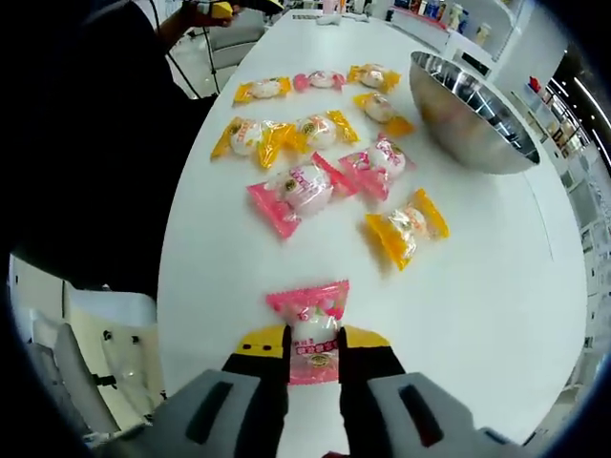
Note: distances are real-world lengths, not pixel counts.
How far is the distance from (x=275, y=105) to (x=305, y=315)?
226mm

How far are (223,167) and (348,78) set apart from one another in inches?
9.14

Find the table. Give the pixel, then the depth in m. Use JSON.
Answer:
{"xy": [477, 286], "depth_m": 0.140}

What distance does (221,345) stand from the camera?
11.3cm

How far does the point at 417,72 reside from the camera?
13.3 centimetres

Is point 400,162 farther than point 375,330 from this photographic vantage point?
Yes

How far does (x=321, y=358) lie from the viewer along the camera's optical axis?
9.7 centimetres

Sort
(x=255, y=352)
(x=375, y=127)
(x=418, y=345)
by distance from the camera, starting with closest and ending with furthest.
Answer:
(x=255, y=352) → (x=418, y=345) → (x=375, y=127)

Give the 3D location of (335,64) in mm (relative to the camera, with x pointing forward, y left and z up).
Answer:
(272, -38, 300)

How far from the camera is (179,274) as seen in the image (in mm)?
129

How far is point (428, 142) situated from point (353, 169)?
129 millimetres

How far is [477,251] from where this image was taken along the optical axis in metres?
0.153

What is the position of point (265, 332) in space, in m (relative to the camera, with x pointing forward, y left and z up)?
(0.093, 0.025, -0.053)

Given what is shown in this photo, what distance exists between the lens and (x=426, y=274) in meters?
0.142

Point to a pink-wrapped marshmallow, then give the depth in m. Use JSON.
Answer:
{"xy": [312, 327], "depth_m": 0.101}

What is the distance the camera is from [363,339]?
8.8cm

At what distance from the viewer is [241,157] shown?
0.171 meters

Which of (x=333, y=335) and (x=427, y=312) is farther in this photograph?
(x=427, y=312)
